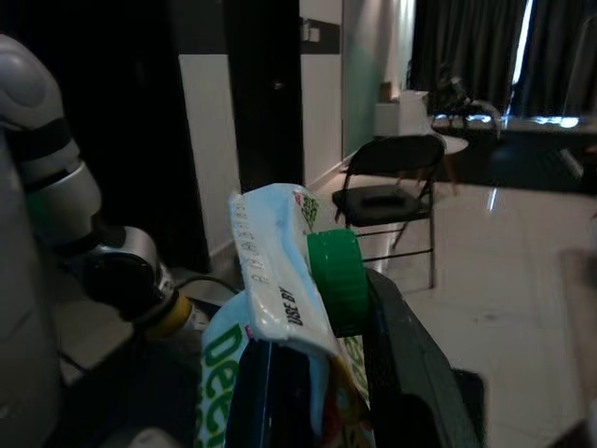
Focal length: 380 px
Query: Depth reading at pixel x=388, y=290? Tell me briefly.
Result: In camera coordinates, pixel x=388, y=290 has a depth of 0.089 meters.
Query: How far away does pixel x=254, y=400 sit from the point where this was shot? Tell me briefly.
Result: The distance between the lens and pixel x=254, y=400 is 0.067 meters.
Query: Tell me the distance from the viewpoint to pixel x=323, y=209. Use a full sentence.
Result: From where the picture was taken, pixel x=323, y=209 is about 0.142 meters away.
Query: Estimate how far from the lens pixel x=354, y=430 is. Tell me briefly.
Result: By my estimate, pixel x=354, y=430 is 0.084 meters from the camera.
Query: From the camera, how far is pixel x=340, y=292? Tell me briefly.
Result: Looking through the camera, pixel x=340, y=292 is about 0.085 meters away.
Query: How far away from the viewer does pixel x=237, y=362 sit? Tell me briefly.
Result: Looking through the camera, pixel x=237, y=362 is about 0.098 meters away.
